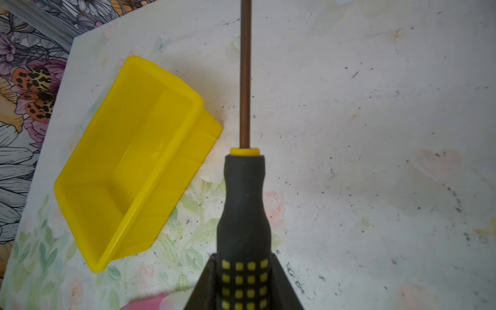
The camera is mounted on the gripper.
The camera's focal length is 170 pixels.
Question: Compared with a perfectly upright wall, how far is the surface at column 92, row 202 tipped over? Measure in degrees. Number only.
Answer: 4

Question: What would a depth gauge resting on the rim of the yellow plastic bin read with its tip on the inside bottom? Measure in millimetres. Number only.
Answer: 72

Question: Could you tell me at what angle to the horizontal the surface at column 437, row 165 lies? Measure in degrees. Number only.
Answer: 2

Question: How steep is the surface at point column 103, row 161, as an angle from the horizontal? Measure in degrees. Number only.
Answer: 81

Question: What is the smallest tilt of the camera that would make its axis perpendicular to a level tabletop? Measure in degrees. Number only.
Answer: 25

